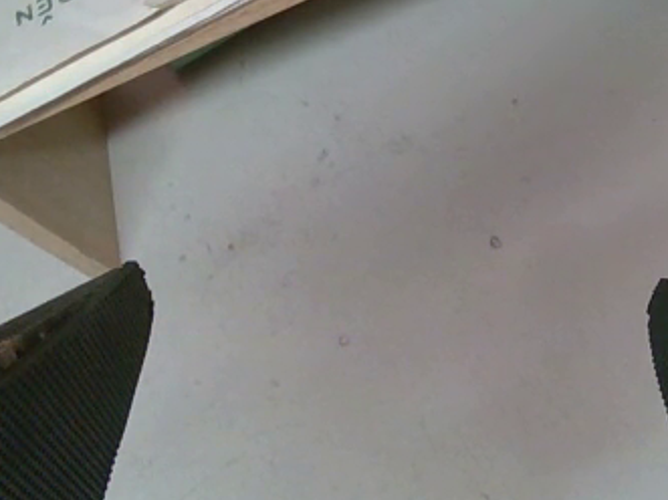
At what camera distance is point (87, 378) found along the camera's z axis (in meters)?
0.126

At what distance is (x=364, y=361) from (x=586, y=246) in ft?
0.344

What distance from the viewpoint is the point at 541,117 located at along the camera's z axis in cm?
35.8

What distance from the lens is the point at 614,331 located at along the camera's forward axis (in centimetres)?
30.8

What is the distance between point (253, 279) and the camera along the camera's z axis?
0.378m

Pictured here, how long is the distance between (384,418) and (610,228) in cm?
12.2

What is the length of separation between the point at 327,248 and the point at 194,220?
7.6 cm

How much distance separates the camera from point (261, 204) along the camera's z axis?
1.291ft

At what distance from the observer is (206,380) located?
364 mm

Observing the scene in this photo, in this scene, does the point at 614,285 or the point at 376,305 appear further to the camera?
the point at 376,305

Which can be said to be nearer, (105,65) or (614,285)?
(105,65)

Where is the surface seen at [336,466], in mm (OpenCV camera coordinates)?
(1, 87, 327)

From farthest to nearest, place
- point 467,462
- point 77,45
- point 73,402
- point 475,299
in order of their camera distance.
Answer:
point 475,299
point 467,462
point 77,45
point 73,402

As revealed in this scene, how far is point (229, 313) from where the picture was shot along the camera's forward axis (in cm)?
37.5

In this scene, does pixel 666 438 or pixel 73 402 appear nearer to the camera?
pixel 73 402

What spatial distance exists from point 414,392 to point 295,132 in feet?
0.491

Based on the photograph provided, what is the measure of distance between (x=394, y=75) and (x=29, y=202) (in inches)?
7.05

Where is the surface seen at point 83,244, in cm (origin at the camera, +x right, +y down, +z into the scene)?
(-11.5, -0.3, 38.1)

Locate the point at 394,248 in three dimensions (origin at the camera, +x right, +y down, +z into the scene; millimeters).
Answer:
(28, -1, 358)

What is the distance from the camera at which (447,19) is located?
1.313 feet

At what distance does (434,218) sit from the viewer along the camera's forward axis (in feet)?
1.170

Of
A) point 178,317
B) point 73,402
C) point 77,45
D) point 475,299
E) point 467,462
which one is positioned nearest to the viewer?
point 73,402

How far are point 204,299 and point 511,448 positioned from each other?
0.159 meters
